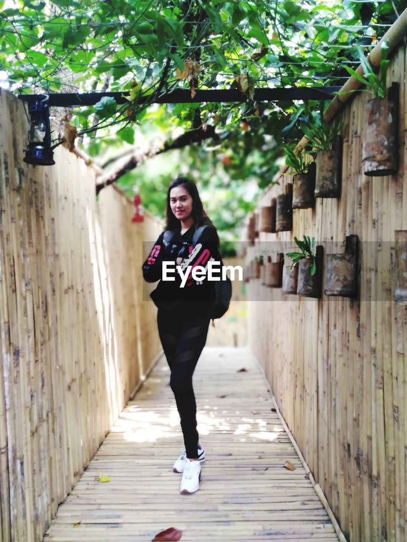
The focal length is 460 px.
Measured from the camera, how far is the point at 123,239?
4.27 meters

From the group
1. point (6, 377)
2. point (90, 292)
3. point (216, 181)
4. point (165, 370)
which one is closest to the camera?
point (6, 377)

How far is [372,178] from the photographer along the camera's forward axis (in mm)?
1605

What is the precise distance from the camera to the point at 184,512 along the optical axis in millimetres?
2045

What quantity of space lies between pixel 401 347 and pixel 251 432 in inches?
71.3

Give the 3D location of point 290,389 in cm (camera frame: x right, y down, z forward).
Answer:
(57, 78, 301)

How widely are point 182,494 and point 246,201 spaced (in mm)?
8645

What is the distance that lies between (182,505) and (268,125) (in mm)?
2011

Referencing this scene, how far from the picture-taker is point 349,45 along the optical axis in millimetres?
1814

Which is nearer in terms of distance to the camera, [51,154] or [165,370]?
[51,154]

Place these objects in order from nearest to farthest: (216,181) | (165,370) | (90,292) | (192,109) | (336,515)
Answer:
(336,515)
(192,109)
(90,292)
(165,370)
(216,181)

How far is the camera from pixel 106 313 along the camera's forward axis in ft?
10.6

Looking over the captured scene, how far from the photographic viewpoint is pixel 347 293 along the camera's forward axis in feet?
5.65

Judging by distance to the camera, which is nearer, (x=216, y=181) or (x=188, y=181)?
(x=188, y=181)

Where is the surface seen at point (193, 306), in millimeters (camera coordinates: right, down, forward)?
(-52, 179, 2320)

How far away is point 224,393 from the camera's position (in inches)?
159

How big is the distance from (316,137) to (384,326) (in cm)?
95

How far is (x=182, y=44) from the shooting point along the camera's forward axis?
5.37 feet

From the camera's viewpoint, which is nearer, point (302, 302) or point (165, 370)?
point (302, 302)

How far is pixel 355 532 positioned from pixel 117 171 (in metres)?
2.83

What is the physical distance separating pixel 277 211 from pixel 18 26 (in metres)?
1.87

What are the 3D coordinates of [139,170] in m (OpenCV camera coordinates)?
(-1.35, -2.15, 9.75)

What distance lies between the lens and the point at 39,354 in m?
1.92
